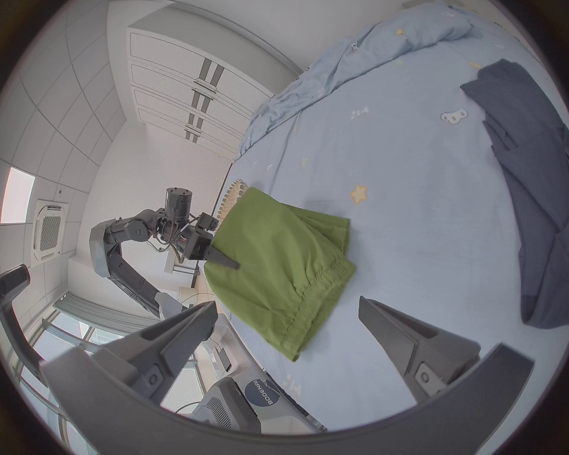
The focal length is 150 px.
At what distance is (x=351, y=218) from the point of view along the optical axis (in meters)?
0.259

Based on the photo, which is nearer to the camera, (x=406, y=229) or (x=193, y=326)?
(x=193, y=326)

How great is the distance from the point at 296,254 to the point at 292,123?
614 millimetres

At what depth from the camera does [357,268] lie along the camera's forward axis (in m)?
0.223

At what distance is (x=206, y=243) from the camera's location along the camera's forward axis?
28.6cm

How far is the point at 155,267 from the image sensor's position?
2.656 meters

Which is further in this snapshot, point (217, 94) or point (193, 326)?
point (217, 94)

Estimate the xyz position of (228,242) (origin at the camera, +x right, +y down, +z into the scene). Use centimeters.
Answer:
(-10.5, 2.7, 28.4)

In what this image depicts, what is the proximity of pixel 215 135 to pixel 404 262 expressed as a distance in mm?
2275

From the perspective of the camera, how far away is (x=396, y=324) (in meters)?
0.052

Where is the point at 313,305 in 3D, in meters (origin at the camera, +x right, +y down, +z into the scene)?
(0.046, 0.119, 0.218)

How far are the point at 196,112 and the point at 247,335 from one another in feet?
6.764

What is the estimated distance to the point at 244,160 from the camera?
100.5 cm

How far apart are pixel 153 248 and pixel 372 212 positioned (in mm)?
3796

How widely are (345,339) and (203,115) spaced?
6.949 ft

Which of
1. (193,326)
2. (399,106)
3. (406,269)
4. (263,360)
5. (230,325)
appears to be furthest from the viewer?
(230,325)

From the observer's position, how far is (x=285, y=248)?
24.5 cm

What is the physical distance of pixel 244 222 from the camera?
0.927 feet

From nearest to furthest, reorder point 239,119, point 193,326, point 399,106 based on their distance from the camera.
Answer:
1. point 193,326
2. point 399,106
3. point 239,119

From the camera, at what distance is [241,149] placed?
3.638ft

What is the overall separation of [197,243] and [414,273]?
0.349 metres

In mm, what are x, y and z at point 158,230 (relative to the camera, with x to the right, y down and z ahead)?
(-280, 6, 285)
